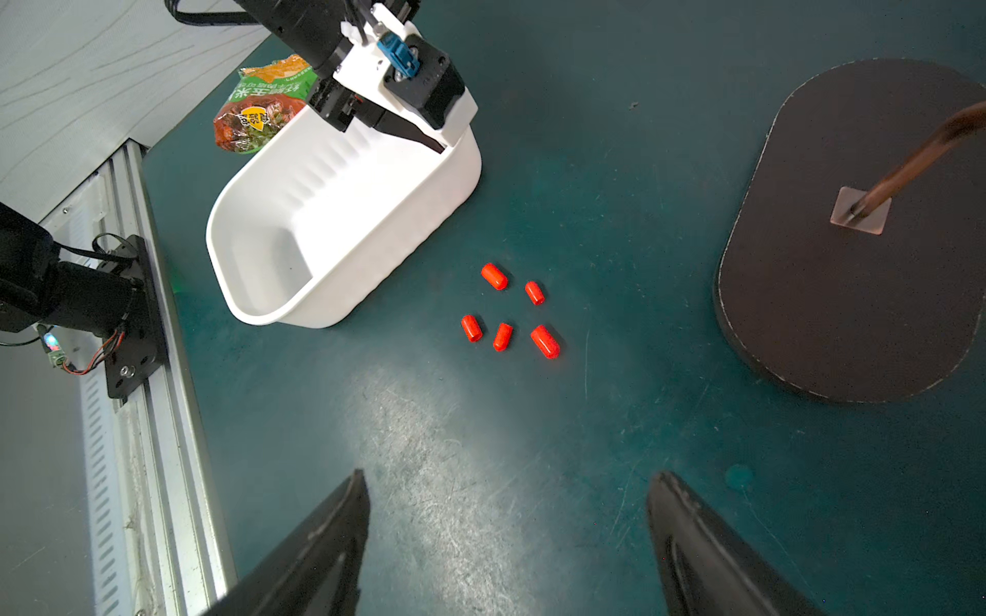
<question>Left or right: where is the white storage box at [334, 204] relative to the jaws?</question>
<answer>left</answer>
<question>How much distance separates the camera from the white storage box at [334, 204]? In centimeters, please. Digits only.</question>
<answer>38.2</answer>
